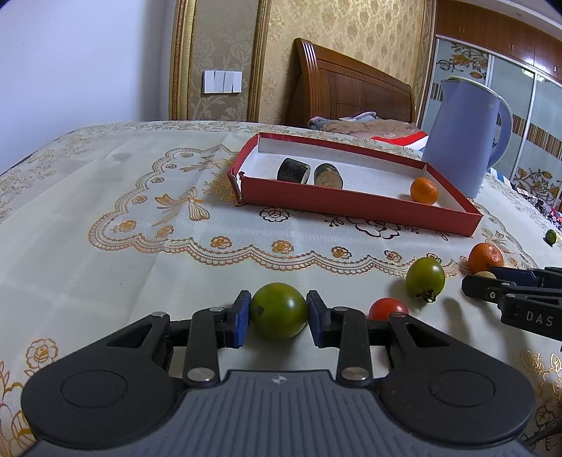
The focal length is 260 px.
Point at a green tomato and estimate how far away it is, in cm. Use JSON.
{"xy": [278, 308], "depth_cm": 13.5}
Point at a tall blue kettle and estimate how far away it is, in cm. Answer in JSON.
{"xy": [459, 149], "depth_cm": 40.6}
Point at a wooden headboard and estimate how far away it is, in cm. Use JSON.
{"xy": [336, 86], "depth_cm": 129.7}
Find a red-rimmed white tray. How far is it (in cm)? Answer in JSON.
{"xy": [377, 178], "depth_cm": 40.3}
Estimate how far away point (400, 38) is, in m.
1.73
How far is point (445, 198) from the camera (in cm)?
36.6
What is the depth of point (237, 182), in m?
0.27
